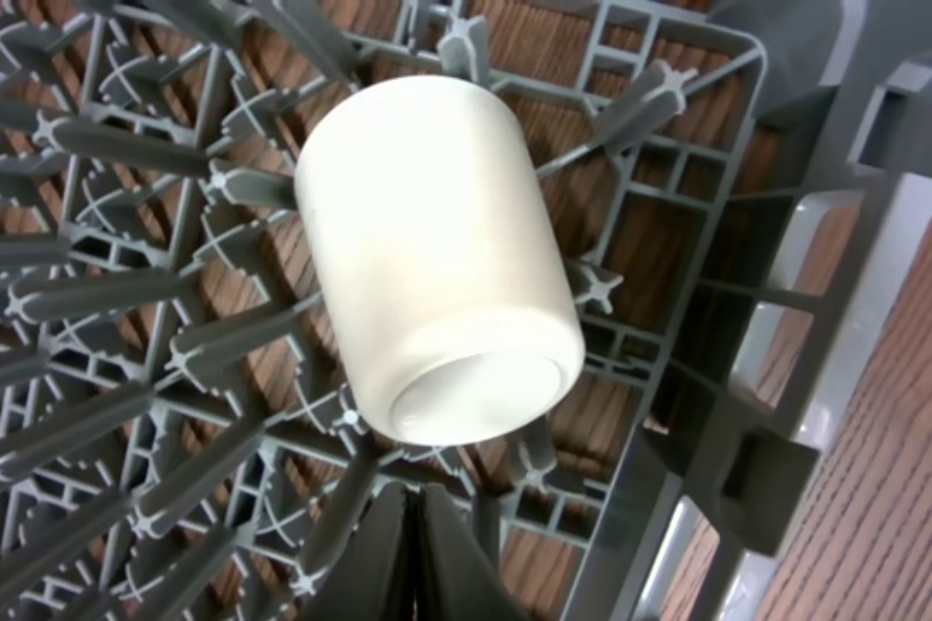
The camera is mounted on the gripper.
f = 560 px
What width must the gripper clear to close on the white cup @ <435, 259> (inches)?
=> around 2.4 inches
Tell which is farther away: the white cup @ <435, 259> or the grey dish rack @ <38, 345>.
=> the grey dish rack
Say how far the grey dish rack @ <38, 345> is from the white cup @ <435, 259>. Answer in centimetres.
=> around 21.3 centimetres
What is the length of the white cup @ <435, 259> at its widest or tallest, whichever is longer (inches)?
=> around 3.8 inches
